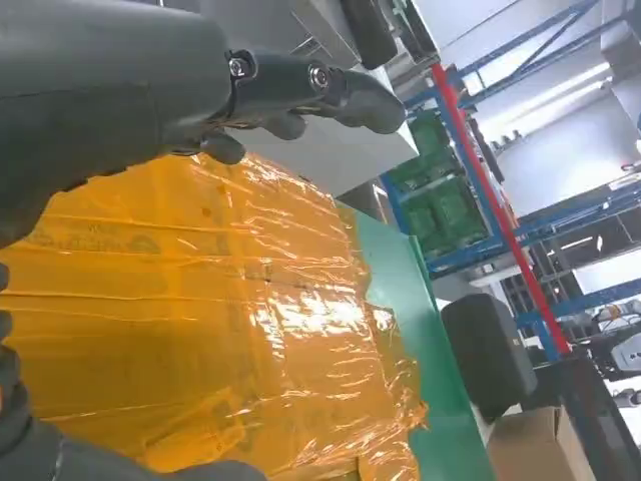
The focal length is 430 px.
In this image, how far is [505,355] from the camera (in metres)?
0.783

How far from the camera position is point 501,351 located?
2.580ft

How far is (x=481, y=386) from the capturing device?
2.570 ft

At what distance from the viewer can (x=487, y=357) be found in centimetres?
79.1
